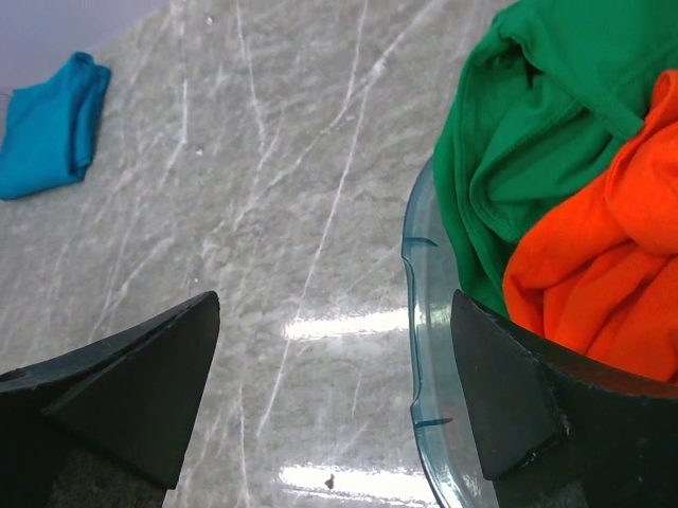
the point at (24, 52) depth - 0.722 m
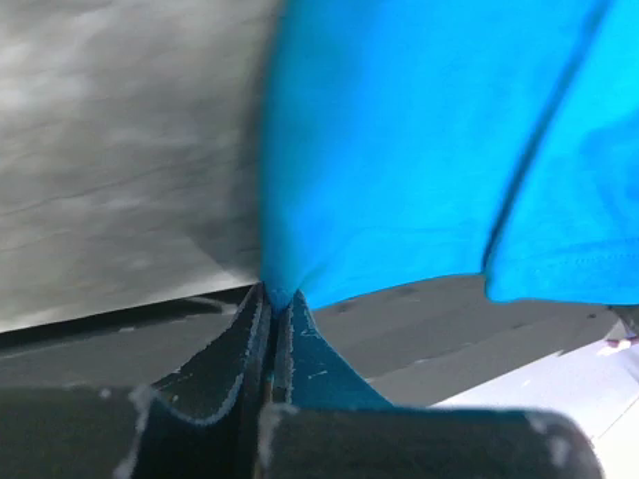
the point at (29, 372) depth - 0.144 m
